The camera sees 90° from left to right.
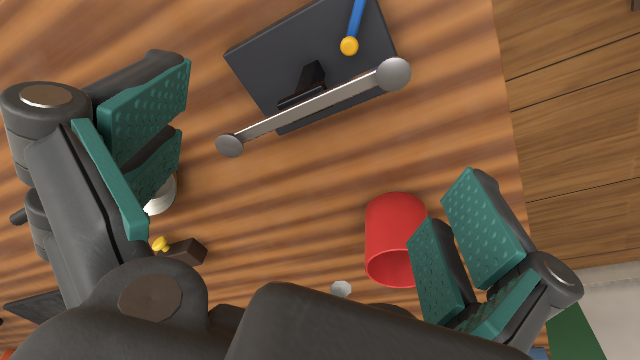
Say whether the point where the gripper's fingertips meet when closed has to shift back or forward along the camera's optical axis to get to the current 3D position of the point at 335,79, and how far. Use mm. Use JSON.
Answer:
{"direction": "forward", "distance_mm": 196}

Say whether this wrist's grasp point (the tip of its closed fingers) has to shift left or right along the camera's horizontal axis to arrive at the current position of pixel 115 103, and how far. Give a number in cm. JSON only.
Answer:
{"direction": "left", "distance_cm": 4.9}

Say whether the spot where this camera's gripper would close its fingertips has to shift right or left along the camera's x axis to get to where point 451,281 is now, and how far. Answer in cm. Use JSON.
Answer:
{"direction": "right", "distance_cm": 5.0}

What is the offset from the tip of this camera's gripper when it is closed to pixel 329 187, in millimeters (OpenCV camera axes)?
(15, 17, 326)

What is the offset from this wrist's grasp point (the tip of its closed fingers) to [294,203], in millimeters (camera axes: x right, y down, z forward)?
(-38, 42, 357)

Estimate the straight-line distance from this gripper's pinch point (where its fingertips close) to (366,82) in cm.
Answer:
13.6

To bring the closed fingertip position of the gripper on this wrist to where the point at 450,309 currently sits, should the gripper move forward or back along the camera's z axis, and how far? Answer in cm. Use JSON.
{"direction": "back", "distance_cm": 2.3}

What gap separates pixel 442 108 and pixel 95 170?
0.36m

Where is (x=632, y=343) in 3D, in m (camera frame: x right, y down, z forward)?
(1.441, 0.754, 1.473)

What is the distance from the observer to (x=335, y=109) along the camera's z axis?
355 mm

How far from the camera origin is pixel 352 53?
0.28 m

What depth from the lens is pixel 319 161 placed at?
1.415ft

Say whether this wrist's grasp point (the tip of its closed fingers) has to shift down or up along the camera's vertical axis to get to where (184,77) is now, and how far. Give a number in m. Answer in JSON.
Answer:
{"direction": "up", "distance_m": 0.030}

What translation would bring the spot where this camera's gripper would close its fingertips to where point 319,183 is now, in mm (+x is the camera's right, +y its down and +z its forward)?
(1, 11, 323)

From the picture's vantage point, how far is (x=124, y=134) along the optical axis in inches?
3.37

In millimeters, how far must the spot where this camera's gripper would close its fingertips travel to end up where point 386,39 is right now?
216

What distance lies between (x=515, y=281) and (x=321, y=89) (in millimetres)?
210

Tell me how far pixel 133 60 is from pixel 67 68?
0.290 ft

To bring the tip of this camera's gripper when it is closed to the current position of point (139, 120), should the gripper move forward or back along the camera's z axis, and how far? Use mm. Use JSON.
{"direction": "back", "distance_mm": 46}

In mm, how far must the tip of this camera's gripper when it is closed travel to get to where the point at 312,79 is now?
173
